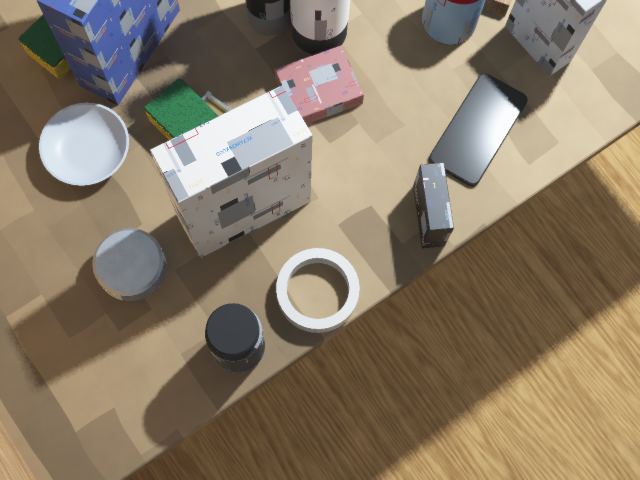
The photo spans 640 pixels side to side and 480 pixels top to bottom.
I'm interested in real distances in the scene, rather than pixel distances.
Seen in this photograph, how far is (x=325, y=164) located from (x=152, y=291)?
27.2cm

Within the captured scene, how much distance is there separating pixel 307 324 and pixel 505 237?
0.86 metres

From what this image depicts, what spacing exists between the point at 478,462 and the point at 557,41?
0.88 meters

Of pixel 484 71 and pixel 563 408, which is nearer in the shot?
pixel 484 71

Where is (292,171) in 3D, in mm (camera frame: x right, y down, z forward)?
(-31, -77, 1042)

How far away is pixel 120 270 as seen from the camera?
43.69 inches

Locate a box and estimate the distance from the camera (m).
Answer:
[433, 205], 1.098 m

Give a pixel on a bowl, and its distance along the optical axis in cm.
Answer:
(84, 144), 118.9 cm

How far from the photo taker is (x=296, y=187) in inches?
43.24

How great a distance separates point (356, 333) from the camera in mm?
1801

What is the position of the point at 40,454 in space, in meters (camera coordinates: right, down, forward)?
(-0.325, 0.249, 1.080)

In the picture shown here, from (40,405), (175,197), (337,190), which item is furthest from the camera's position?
(337,190)

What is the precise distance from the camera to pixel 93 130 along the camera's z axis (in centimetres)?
119.5

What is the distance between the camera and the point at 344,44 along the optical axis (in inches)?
48.91

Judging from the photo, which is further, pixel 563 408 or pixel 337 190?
pixel 563 408

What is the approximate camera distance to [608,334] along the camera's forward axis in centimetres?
181.0

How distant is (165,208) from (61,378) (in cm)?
24.2

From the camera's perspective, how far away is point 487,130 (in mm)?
1201

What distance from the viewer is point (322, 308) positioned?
1.14 m
